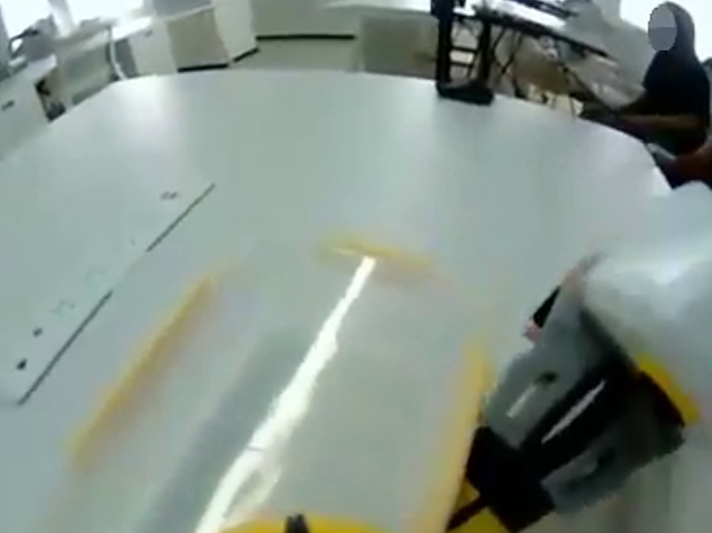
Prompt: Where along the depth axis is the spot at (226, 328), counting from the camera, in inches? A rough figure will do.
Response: 11

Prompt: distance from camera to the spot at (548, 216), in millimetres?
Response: 401

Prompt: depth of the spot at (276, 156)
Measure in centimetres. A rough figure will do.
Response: 48

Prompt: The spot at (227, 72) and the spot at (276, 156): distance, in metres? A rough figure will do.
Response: 0.49

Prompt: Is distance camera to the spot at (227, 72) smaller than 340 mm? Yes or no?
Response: no

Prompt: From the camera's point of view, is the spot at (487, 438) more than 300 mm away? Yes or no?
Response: no

